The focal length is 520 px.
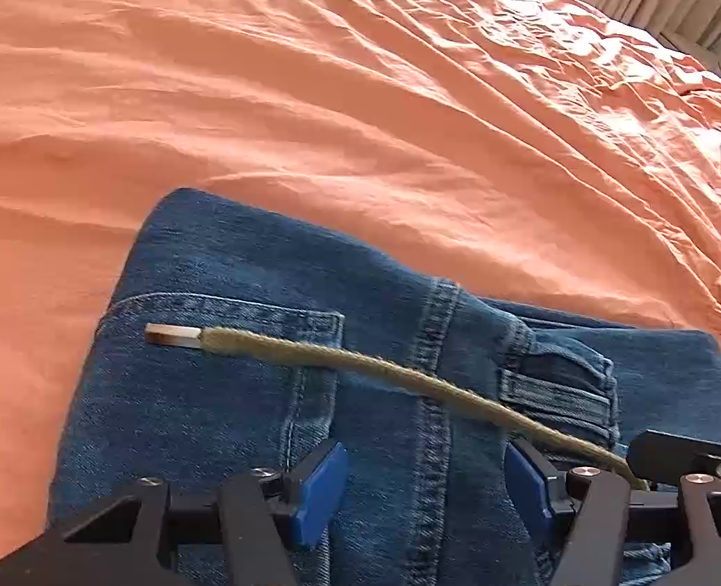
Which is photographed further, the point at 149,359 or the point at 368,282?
the point at 368,282

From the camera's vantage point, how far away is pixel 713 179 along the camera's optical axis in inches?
20.34

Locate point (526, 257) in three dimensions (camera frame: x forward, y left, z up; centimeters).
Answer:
(34.9, -11.4, 2.5)

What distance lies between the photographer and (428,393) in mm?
190

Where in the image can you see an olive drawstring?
(394, 373)

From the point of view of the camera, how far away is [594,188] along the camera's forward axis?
0.400m

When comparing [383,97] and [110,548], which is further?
[383,97]

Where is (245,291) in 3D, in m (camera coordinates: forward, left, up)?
(0.212, 0.048, 0.001)

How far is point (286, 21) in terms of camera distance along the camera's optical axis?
49.0cm

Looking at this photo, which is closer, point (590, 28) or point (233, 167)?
point (233, 167)

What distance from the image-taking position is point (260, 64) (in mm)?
409

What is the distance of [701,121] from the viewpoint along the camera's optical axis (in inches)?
27.50

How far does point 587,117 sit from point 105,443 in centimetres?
55.8

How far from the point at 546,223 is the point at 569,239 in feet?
0.073

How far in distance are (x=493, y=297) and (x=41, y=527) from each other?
28.0 centimetres

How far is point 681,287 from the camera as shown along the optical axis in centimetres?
37.5

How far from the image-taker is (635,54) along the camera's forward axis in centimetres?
75.7

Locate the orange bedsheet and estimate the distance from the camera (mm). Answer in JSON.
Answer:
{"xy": [283, 92], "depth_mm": 398}
